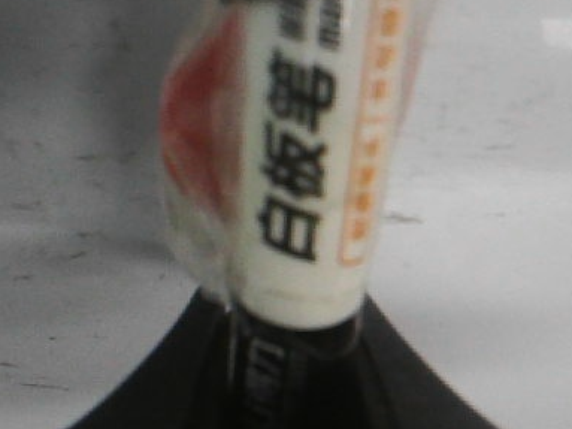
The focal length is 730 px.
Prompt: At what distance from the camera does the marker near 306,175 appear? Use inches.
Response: 3.2 in.

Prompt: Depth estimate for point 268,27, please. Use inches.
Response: 2.9 in.

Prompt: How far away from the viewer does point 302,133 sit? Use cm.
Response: 7.8 cm.

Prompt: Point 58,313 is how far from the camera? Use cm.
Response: 16.9 cm.

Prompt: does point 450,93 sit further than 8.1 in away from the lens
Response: No.

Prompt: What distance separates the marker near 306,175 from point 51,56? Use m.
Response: 0.049 m.

